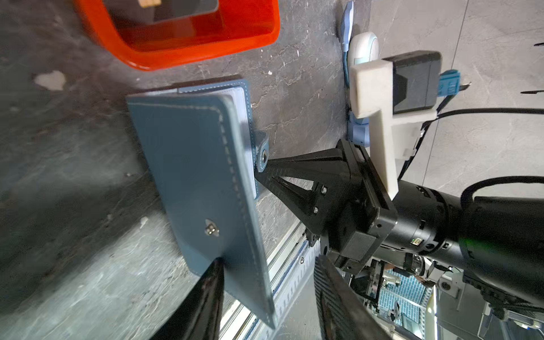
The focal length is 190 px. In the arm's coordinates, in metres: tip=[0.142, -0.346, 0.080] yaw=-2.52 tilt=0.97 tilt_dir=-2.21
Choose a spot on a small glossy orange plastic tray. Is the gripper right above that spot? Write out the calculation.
Small glossy orange plastic tray: at (248, 16)
Going straight down, the gripper lands at: (188, 225)
Offset right in the picture ≈ 0.035 m
Offset up in the picture ≈ 0.126 m
Picture right, in the arm's axes = (cos(yaw), sin(yaw)) = (cos(-2.52), sin(-2.52)) = (-0.813, -0.582)
Picture up, in the arm's axes = (-sin(yaw), cos(yaw)) = (0.582, -0.813)
Move = offset right · picture right + offset up · picture up = 0.035 · (-0.813, -0.582) + 0.126 · (0.582, -0.813) = (0.045, -0.123) m
Goal = tip + move = (0.142, -0.346) + (0.045, -0.123) = (0.187, -0.469) m
Length of the move = √(0.045² + (-0.123)²) = 0.131 m
Lined up (within 0.02 m)? 0.131 ≥ 0.02, so no
